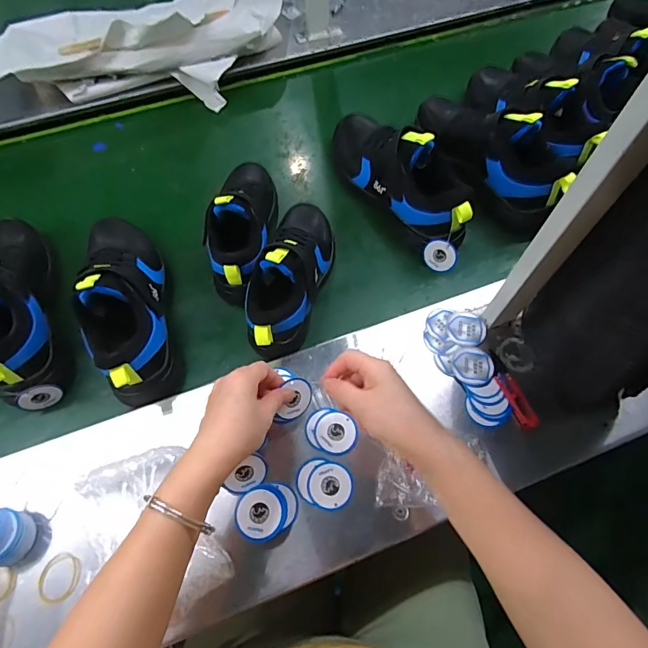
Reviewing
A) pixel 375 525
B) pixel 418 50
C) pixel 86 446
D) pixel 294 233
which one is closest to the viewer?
pixel 375 525

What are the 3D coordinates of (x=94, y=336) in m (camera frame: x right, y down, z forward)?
(-0.271, 0.015, 0.495)

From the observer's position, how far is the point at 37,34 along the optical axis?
0.72 m

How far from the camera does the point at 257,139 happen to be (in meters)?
0.73

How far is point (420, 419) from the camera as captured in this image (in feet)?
1.17

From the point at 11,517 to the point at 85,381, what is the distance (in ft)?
0.58

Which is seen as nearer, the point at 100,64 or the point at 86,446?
the point at 86,446

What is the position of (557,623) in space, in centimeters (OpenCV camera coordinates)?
(16.9, 21.8, 30.5)

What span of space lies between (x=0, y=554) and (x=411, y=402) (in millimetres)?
425

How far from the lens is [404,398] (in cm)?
36.4

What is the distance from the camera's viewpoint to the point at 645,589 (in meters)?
1.23

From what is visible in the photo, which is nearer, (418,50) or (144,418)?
(144,418)

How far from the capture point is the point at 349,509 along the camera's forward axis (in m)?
0.45

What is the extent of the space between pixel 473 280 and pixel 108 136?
26.41 inches

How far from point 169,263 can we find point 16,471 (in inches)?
12.74

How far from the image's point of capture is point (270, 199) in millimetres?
632

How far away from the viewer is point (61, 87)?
71.2 centimetres

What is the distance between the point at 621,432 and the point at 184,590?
1.671 ft

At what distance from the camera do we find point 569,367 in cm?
47.1

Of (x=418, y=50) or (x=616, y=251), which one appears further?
(x=418, y=50)

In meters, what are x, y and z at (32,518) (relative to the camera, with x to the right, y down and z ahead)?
(-0.310, 0.207, 0.446)

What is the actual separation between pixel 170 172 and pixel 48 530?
1.781 ft

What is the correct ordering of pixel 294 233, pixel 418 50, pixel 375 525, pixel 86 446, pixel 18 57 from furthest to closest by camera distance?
pixel 418 50, pixel 18 57, pixel 294 233, pixel 86 446, pixel 375 525
